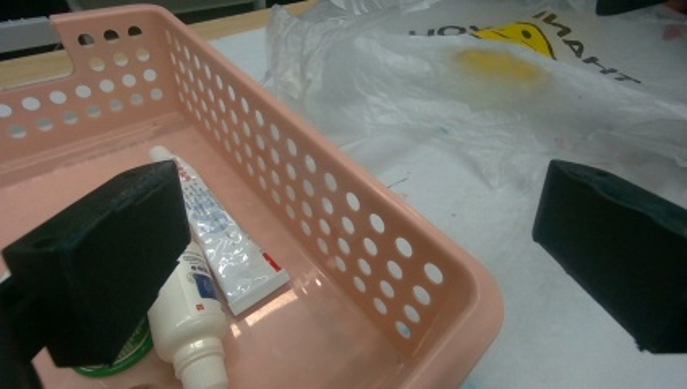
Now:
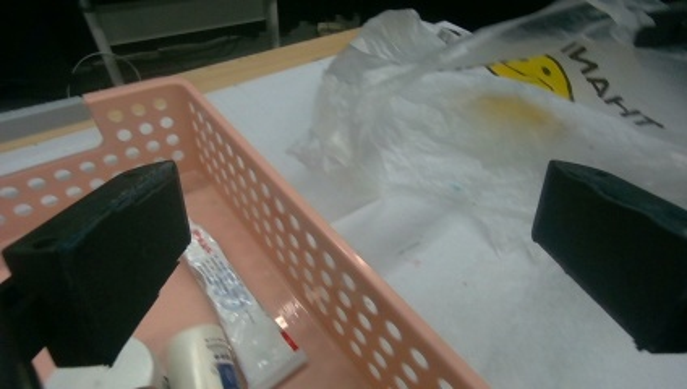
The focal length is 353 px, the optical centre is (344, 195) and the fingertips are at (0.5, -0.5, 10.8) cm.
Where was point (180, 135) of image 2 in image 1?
[158, 70]
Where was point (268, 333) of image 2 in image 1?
[249, 254]
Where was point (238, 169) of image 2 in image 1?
[230, 103]
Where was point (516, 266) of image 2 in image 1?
[505, 200]
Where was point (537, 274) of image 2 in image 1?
[526, 207]
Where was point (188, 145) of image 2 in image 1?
[167, 82]
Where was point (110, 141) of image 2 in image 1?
[82, 71]
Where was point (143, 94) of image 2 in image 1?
[116, 19]
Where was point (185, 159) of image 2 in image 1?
[164, 98]
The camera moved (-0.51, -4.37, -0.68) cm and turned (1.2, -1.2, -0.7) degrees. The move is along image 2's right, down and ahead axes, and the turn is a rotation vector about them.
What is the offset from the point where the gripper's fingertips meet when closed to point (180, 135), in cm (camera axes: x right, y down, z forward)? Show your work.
In image 1: (158, 70)
Lens distortion: small
Without the rotation = (158, 70) rotated by (-1.2, 1.2, 0.7) degrees = (170, 77)
Parallax in y = 77 - 135 = -58 px
Pixels from centre = 77 - 195 = -118 px
Depth = (focal length * move down - pixels from centre * move ahead) / parallax = (353 * (-4.37) - (-118) * (-0.68)) / (-58) = (-1542.61 - 80.24) / (-58) = -1622.85 / (-58) = 28.0 cm
Right of the camera = (x - centre x) * depth / focal length = (180 - 344) * 28.0 / 353 = -13.0 cm
Down from the camera = (y - centre y) * depth / focal length = (135 - 195) * 28.0 / 353 = -4.8 cm
Offset = (right, down, depth) - fingertips = (-13.0, -4.8, 28.0) - (0.5, -0.5, 10.8) = (-13.5, -4.3, 17.2) cm
Between the fingers? no
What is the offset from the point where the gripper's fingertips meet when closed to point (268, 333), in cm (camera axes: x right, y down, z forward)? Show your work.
In image 1: (249, 254)
Lens distortion: small
Without the rotation = (249, 254) rotated by (-1.2, 1.2, 0.7) degrees = (256, 260)
Parallax in y = 260 - 333 = -73 px
Pixels from centre = 260 - 195 = 65 px
Depth = (focal length * move down - pixels from centre * move ahead) / parallax = (353 * (-4.37) - 65 * (-0.68)) / (-73) = (-1542.61 - (-44.2)) / (-73) = -1498.41 / (-73) = 20.5 cm
Right of the camera = (x - centre x) * depth / focal length = (268 - 344) * 20.5 / 353 = -4.4 cm
Down from the camera = (y - centre y) * depth / focal length = (333 - 195) * 20.5 / 353 = 8.0 cm
Offset = (right, down, depth) - fingertips = (-4.4, 8.0, 20.5) - (0.5, -0.5, 10.8) = (-4.9, 8.5, 9.7) cm
Between the fingers? no
